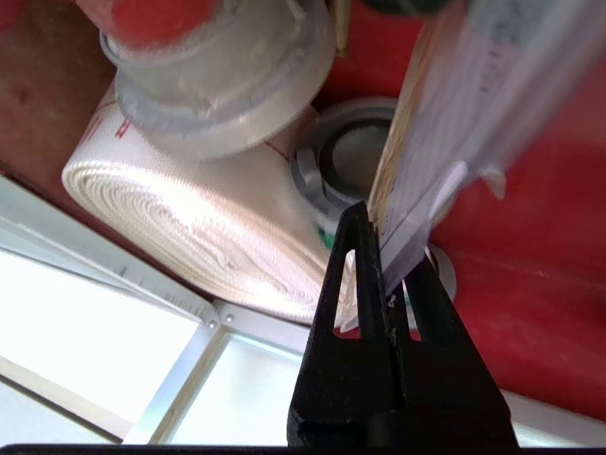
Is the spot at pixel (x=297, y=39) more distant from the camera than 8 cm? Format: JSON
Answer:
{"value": true}
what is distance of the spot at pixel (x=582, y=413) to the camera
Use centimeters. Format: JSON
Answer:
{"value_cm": 37.3}
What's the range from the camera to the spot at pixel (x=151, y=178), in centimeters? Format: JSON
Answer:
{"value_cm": 23.5}
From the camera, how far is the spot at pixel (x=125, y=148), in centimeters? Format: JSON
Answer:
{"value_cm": 23.7}
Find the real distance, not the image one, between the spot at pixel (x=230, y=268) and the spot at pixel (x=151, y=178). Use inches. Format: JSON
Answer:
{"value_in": 6.4}
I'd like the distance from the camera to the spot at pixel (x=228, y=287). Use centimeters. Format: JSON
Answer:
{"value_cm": 44.3}
